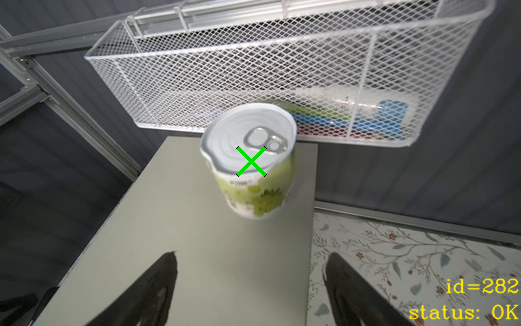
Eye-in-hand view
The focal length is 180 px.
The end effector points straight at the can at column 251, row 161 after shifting 0 cm right and 3 cm up.
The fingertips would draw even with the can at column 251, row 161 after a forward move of 5 cm.
